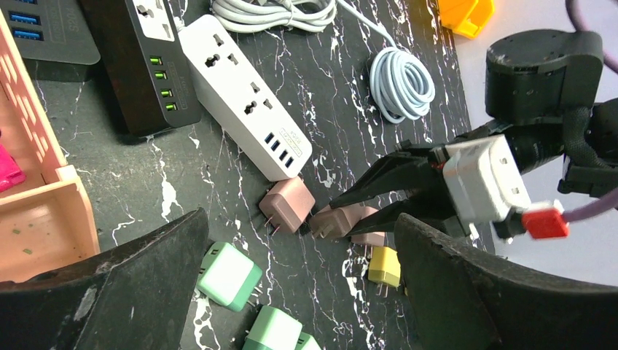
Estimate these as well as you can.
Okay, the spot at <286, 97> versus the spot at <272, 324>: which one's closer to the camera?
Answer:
The spot at <272, 324>
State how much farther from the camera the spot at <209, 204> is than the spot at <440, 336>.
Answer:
7.0 inches
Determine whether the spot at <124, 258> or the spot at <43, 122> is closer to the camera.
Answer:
The spot at <124, 258>
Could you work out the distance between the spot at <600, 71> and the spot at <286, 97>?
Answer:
10.3 inches
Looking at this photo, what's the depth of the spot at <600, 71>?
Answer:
8.2 inches
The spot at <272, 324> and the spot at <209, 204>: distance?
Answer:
4.7 inches
